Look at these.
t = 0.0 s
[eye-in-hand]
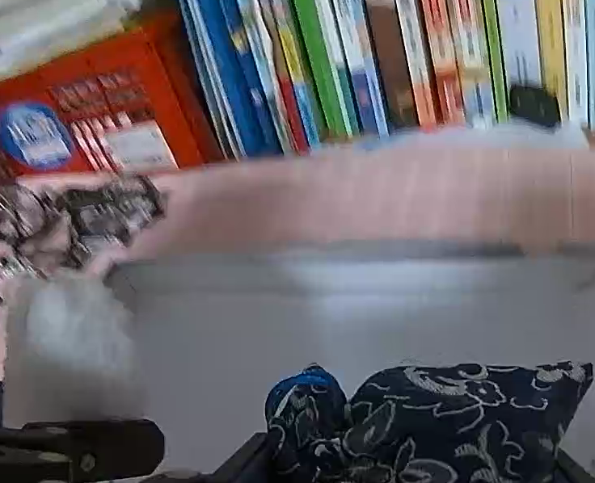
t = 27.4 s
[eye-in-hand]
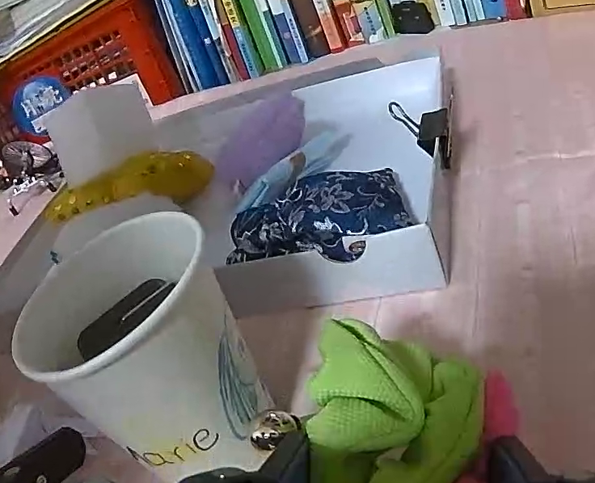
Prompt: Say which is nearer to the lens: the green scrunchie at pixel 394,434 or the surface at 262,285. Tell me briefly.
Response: the green scrunchie at pixel 394,434

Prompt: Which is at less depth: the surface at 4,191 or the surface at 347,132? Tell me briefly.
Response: The surface at 347,132.

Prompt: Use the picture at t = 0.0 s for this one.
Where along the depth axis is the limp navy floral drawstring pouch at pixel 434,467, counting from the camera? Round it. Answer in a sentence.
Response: The depth is 11 centimeters.

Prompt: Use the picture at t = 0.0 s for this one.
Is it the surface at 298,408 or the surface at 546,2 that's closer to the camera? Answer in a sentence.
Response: That's the surface at 298,408.

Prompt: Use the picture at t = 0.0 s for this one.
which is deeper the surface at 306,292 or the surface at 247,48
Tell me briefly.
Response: Farther: the surface at 247,48

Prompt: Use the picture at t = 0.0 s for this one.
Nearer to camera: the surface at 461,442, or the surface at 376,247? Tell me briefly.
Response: The surface at 461,442, I think.

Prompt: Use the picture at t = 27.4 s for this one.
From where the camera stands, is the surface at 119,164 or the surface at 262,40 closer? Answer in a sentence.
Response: The surface at 119,164 is nearer the lens.

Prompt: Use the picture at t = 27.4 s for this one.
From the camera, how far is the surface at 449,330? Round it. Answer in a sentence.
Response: The surface at 449,330 sits about 24 centimeters away.

